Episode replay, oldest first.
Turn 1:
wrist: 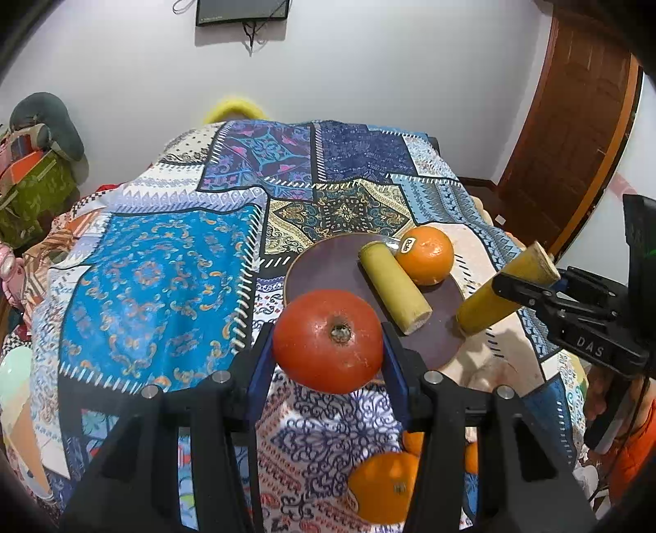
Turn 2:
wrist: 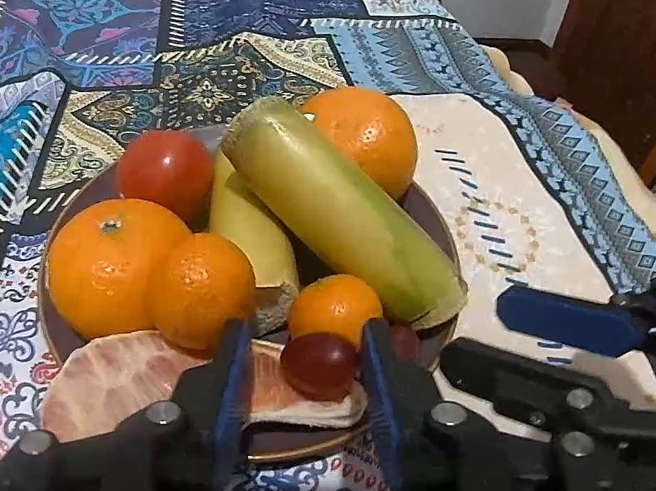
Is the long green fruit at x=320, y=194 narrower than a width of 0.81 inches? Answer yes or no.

No

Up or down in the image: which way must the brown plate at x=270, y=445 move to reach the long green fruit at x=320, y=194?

up

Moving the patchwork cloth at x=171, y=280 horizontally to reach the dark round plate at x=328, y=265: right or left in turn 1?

right

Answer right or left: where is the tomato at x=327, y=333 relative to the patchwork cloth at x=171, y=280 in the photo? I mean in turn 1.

right

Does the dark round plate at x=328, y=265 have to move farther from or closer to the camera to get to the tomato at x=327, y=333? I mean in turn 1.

closer

